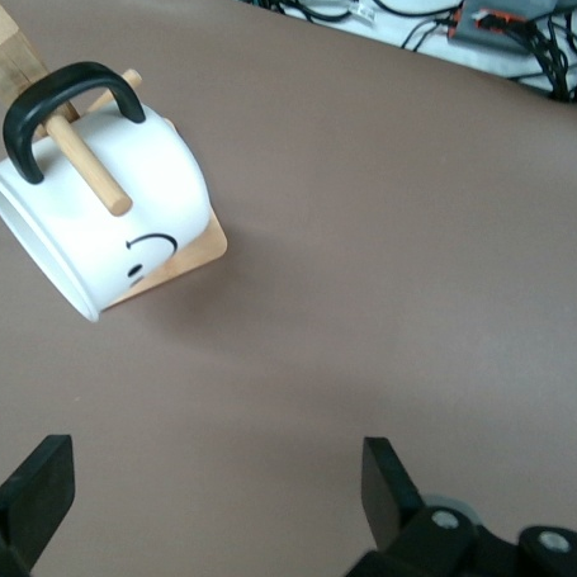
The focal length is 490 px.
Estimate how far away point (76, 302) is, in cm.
24.7
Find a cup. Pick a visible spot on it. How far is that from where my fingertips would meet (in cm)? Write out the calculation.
Where the fingertips would meet: at (217, 463), depth ≈ 16.4 cm
Cup: at (94, 254), depth ≈ 22.4 cm
Forward = object depth - fingertip depth = 22.4 - 16.4 = 6.0 cm
Right of the fingertips ≈ -6.0 cm
Down from the fingertips ≈ -7.3 cm
Straight-line distance = √(forward² + right² + down²) = √(6.0² + (-6.0)² + (-7.3)²) = 11.2 cm
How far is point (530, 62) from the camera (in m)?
0.566
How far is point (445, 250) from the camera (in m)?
0.537
